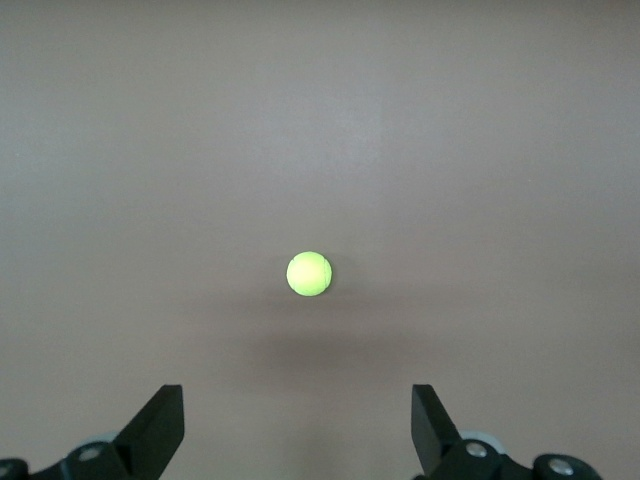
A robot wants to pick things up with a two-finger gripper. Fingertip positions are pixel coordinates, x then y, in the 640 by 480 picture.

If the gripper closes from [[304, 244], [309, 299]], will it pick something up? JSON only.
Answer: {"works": true}

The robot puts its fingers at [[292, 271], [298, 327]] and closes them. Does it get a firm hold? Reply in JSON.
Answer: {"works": false, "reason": "finger_hits_object"}

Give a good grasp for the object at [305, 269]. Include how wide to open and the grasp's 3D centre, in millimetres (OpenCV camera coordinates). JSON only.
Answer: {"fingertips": [[284, 260], [335, 283]], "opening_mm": 85, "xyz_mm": [-20, 42, 591]}

